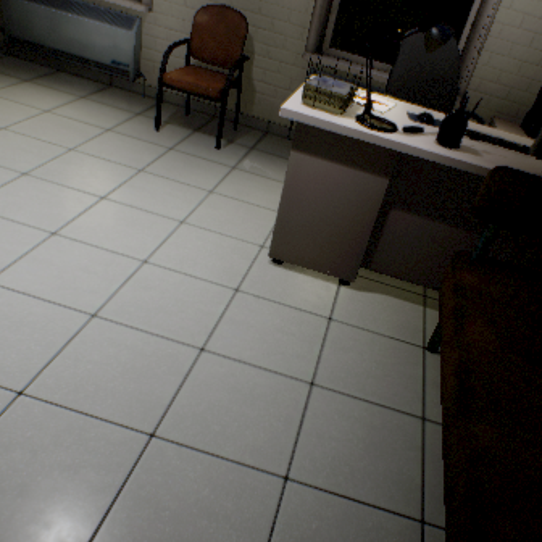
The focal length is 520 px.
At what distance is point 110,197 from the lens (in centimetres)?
323

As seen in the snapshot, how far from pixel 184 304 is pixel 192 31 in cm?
274

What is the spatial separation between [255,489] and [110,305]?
1.11 meters

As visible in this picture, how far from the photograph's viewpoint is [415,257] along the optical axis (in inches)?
107

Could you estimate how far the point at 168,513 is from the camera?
1.60 m

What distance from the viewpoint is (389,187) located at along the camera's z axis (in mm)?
2579

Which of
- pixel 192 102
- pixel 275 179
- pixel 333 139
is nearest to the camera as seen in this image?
pixel 333 139

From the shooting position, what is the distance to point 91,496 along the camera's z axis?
1.61 m

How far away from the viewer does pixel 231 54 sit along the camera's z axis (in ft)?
14.1

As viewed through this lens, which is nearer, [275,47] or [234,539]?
[234,539]

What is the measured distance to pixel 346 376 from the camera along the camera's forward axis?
227 cm

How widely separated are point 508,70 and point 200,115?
2.63 metres

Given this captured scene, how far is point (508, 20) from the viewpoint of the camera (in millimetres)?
3923

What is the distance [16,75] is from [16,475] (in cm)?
409

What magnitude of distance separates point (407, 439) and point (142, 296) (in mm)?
1369

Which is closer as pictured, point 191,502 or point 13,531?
point 13,531

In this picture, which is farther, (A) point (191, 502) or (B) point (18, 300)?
(B) point (18, 300)

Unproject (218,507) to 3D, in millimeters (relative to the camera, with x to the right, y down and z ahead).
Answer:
(-167, 774, 1642)

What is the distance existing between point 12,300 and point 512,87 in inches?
153

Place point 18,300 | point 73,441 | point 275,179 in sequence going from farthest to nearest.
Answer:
point 275,179
point 18,300
point 73,441

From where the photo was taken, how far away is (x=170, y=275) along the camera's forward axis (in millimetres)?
2676

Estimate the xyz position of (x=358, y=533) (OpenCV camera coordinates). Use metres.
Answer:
(0.30, 0.88, 1.64)

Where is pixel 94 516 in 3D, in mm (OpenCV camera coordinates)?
(-531, 750, 1552)
